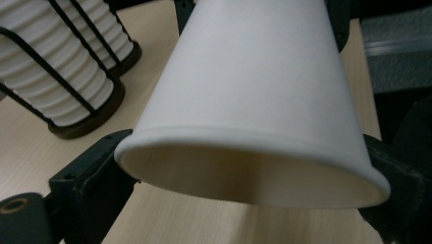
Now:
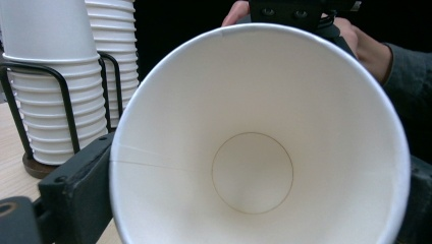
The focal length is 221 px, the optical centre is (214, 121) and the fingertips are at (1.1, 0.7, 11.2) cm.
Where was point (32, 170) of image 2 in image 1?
[60, 135]
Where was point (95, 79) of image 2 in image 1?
[50, 20]
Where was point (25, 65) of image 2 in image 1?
out of view
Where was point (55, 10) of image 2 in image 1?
out of view
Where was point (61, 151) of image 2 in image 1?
[72, 109]
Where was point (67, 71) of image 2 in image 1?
[12, 21]
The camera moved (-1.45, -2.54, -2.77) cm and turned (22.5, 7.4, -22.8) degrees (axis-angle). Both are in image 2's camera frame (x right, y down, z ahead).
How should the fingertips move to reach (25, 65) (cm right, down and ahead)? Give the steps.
Same point in image 1: out of view, so can't triangulate
Depth by eye ≈ 21.0 cm
Right of the camera ≈ -18.1 cm
Down from the camera ≈ -5.4 cm
Offset = (right, down, depth) − fingertips = (-18.1, -5.4, 21.0) − (1.1, 0.7, 11.2) = (-19.2, -6.1, 9.8) cm
Between the fingers? no
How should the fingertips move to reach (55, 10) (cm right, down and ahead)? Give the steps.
Same point in image 1: out of view, so can't triangulate
Depth by eye ≈ 20.9 cm
Right of the camera ≈ -15.2 cm
Down from the camera ≈ -10.6 cm
Offset = (right, down, depth) − fingertips = (-15.2, -10.6, 20.9) − (1.1, 0.7, 11.2) = (-16.3, -11.3, 9.7) cm
Between the fingers? no
